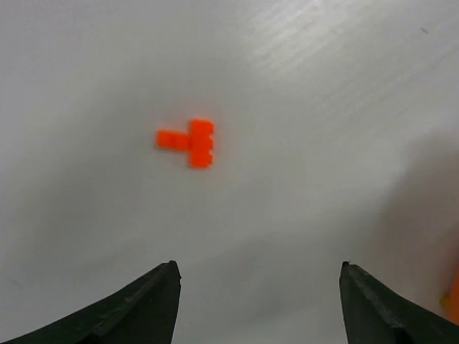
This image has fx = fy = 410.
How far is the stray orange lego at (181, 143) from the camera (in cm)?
19.8
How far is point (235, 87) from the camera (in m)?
0.202
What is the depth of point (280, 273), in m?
0.239
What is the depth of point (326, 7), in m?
0.194
